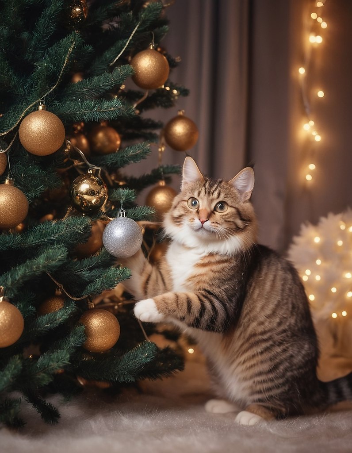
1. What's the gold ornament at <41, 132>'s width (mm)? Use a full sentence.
The estimated width of the gold ornament at <41, 132> is 60 millimetres.
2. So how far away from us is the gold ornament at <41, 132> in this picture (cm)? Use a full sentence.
Looking through the camera, the gold ornament at <41, 132> is about 87 centimetres away.
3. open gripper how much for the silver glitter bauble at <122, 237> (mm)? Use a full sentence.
From the image, the width of the silver glitter bauble at <122, 237> is estimated at 55 millimetres.
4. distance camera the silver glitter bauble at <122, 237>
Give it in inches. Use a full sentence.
The estimated depth of the silver glitter bauble at <122, 237> from the camera is 36 inches.
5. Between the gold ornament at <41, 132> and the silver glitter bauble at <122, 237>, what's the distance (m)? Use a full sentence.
The straight-line distance between the gold ornament at <41, 132> and the silver glitter bauble at <122, 237> is 0.18 metres.
